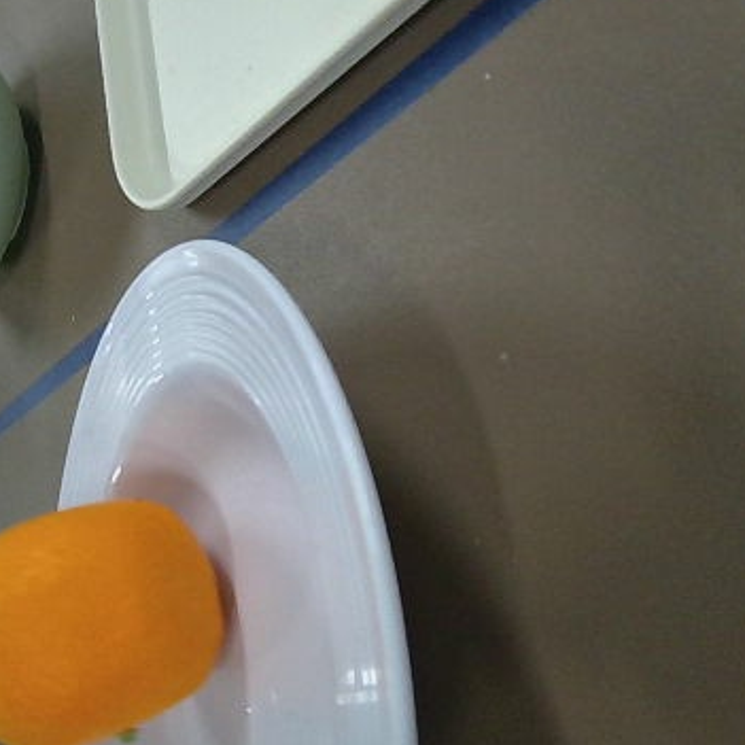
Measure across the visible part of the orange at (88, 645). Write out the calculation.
Physical size ~ 5.6 cm
Opposite edges: (38, 518), (122, 729)
Size in the image = sqrt((122 - 38)**2 + (729 - 518)**2) = 227 px
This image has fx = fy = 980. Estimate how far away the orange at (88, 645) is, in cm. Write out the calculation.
Distance from the camera = focal length * physical size / size in the image = 980 * 5.6 / 227 = 24.2 cm
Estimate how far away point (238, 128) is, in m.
0.29
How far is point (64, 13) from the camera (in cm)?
40.7
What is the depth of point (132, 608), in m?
0.23
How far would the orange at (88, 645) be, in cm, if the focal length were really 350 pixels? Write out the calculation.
Distance from the camera = focal length * physical size / size in the image = 350 * 5.6 / 227 = 8.6 cm
